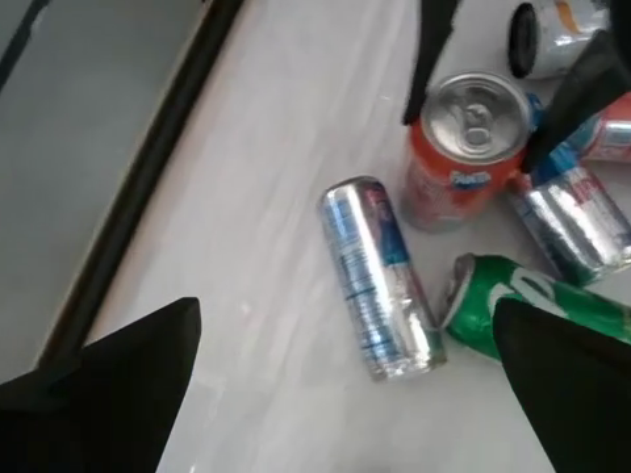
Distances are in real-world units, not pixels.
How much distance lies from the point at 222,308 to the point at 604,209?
26.7 centimetres

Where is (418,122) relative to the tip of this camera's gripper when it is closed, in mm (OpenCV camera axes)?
(46, -79, 113)

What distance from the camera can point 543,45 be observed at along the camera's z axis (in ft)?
1.002

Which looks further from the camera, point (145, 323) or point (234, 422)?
point (234, 422)

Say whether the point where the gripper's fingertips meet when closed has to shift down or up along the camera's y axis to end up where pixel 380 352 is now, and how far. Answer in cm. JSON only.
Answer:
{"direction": "down", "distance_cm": 5.3}

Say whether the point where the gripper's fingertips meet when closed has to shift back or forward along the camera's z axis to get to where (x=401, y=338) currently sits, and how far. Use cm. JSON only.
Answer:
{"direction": "forward", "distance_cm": 14.9}

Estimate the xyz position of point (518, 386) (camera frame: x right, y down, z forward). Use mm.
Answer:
(46, 34, 96)

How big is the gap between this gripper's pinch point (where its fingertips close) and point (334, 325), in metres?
0.211

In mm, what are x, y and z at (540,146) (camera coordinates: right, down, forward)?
(113, -45, 216)

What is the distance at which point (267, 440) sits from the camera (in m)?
0.298

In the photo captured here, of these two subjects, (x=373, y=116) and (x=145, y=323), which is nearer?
(x=145, y=323)

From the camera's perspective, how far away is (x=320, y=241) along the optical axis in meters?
0.332

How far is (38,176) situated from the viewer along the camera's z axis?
1.292 metres

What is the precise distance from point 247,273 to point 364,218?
108mm

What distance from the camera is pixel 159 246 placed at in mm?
346

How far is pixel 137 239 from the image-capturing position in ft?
1.147

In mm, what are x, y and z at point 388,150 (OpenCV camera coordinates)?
(59, -70, 346)

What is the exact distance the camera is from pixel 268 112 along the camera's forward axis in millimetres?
367

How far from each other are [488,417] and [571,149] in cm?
18.8

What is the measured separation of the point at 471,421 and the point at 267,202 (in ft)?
0.714

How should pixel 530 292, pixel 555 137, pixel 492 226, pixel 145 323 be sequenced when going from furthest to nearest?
pixel 492 226 > pixel 530 292 > pixel 555 137 > pixel 145 323

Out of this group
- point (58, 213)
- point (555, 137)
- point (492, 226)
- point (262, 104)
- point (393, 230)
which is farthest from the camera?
point (58, 213)

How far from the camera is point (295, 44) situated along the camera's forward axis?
1.246ft

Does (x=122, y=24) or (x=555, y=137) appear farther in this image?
(x=122, y=24)

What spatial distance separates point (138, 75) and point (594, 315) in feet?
4.653

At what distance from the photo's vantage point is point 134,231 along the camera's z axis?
35.0 cm

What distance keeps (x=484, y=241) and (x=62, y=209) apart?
4.247 feet
